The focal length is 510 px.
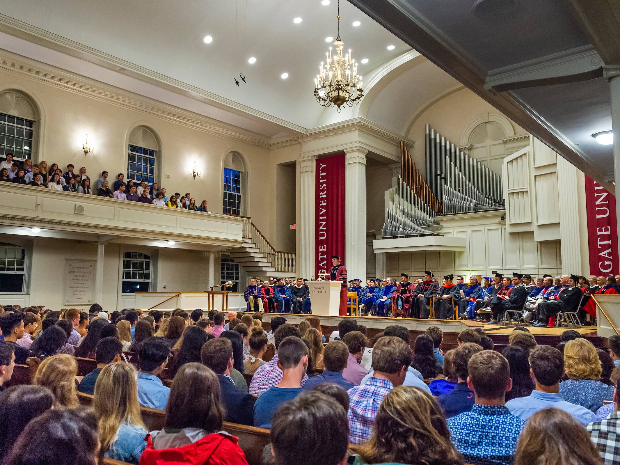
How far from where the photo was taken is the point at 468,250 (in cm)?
1508

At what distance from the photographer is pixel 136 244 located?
1483 centimetres

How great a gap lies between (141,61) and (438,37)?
11323mm

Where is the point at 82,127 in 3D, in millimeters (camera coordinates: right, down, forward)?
(-6135, -2828, 13805)

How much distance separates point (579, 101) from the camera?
207 inches

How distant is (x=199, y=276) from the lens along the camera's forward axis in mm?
16551

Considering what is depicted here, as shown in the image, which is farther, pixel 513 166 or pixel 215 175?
pixel 215 175

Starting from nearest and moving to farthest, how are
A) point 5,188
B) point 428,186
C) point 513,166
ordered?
point 5,188 < point 513,166 < point 428,186

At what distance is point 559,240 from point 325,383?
12.8m

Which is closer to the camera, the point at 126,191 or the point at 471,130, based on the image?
the point at 126,191

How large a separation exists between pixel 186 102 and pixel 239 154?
3.10 metres

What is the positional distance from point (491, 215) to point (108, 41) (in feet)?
36.7

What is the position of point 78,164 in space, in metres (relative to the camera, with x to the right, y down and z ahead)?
(-6.16, -1.80, 13.62)

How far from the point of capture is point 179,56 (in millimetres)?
14098

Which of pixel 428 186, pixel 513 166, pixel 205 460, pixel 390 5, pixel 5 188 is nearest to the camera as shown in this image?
pixel 205 460

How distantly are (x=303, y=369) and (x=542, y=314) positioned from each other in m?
7.70

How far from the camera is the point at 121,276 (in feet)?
47.6

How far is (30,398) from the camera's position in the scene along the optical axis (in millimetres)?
1447

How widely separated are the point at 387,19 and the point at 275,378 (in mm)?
2652

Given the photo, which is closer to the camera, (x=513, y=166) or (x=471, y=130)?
(x=513, y=166)

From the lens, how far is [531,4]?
12.0ft

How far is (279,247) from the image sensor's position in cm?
1860

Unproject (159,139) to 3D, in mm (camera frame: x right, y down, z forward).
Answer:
(-4592, -2828, 15645)
